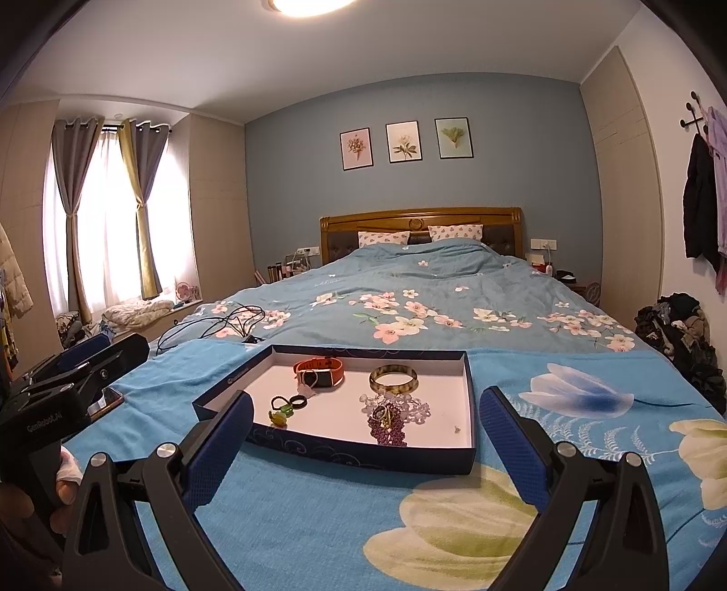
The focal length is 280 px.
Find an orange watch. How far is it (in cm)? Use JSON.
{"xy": [319, 372], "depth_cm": 34.6}
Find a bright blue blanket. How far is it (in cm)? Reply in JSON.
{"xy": [289, 522], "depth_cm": 16.2}
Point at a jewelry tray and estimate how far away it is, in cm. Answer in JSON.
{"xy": [331, 429], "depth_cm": 27.2}
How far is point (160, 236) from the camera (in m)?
2.064
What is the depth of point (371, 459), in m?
0.210
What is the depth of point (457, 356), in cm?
35.7
